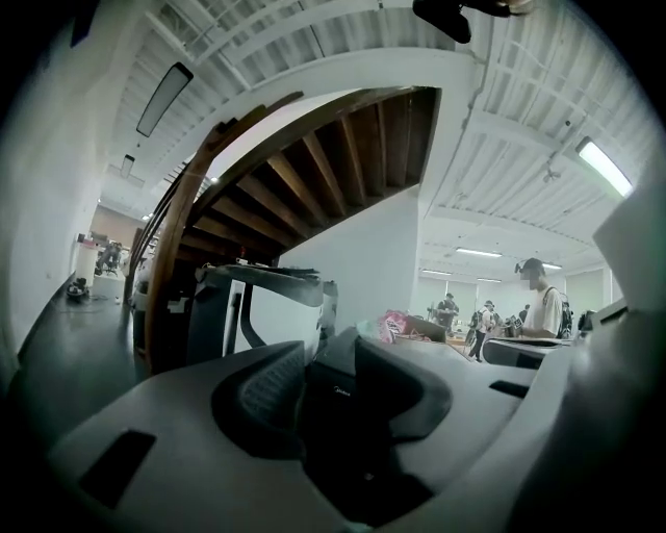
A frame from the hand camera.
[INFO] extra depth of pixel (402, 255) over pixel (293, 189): 0.6 m
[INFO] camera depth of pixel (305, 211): 1.7 m
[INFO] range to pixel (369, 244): 2.0 m
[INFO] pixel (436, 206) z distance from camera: 2.5 m
